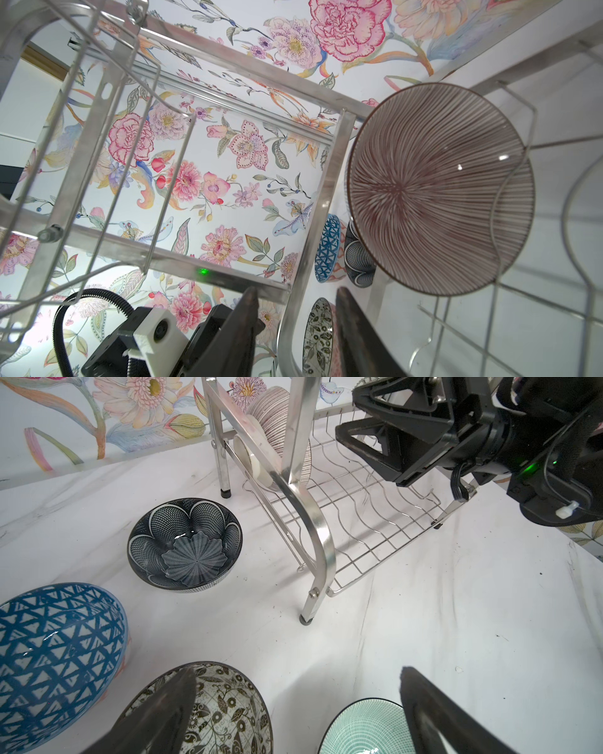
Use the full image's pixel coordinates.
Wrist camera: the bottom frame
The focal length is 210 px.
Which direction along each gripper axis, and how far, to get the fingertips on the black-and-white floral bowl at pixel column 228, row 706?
Should be 6.5 cm left, 11.8 cm down and 6.1 cm forward.

